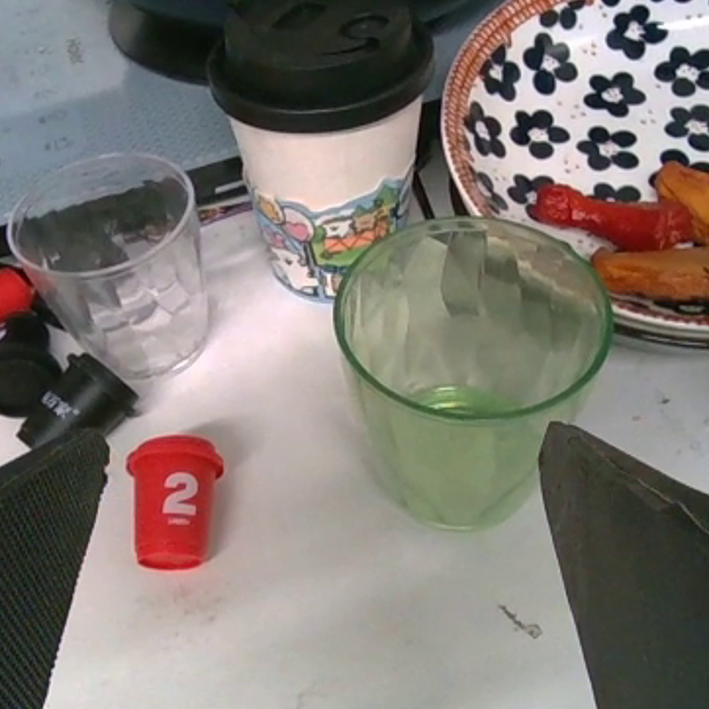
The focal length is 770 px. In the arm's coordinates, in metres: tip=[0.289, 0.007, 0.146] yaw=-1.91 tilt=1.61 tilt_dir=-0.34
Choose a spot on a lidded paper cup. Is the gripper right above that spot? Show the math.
Lidded paper cup: at (322, 128)
Spot straight below the gripper: (357, 693)
Gap right in the image ≈ 0.001 m
Gap up in the image ≈ 0.162 m
Image right, in the arm's axes = (cos(yaw), sin(yaw)) = (cos(-1.91), sin(-1.91)) = (-0.333, -0.943)
Image up, in the arm's axes = (-sin(yaw), cos(yaw)) = (0.943, -0.333)
Move = gap right × image right + gap up × image up = 0.001 × (-0.333, -0.943) + 0.162 × (0.943, -0.333) = (0.152, -0.055) m
Goal = tip + move = (0.289, 0.007) + (0.152, -0.055) = (0.441, -0.048) m
Distance to move = √(0.152² + (-0.055)²) = 0.162 m
Lined up (within 0.02 m)? 0.162 ≥ 0.02, so no
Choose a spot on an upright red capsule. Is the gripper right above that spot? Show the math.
Upright red capsule: at (173, 500)
Spot straight below the gripper: (357, 693)
Gap right in the image ≈ -0.061 m
Gap up in the image ≈ 0.059 m
Image right, in the arm's axes = (cos(yaw), sin(yaw)) = (cos(-1.91), sin(-1.91)) = (-0.333, -0.943)
Image up, in the arm's axes = (-sin(yaw), cos(yaw)) = (0.943, -0.333)
Move = gap right × image right + gap up × image up = -0.061 × (-0.333, -0.943) + 0.059 × (0.943, -0.333) = (0.076, 0.038) m
Goal = tip + move = (0.289, 0.007) + (0.076, 0.038) = (0.365, 0.045) m
Distance to move = √(0.076² + 0.038²) = 0.085 m
Lined up (within 0.02 m)? 0.085 ≥ 0.02, so no
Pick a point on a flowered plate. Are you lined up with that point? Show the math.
Flowered plate: at (553, 79)
Spot straight below the gripper: (357, 693)
Gap right in the image ≈ 0.109 m
Gap up in the image ≈ 0.263 m
Image right, in the arm's axes = (cos(yaw), sin(yaw)) = (cos(-1.91), sin(-1.91)) = (-0.333, -0.943)
Image up, in the arm's axes = (-sin(yaw), cos(yaw)) = (0.943, -0.333)
Move = gap right × image right + gap up × image up = 0.109 × (-0.333, -0.943) + 0.263 × (0.943, -0.333) = (0.212, -0.190) m
Goal = tip + move = (0.289, 0.007) + (0.212, -0.190) = (0.501, -0.183) m
Distance to move = √(0.212² + (-0.190)²) = 0.285 m
Lined up (within 0.02 m)? 0.285 ≥ 0.02, so no
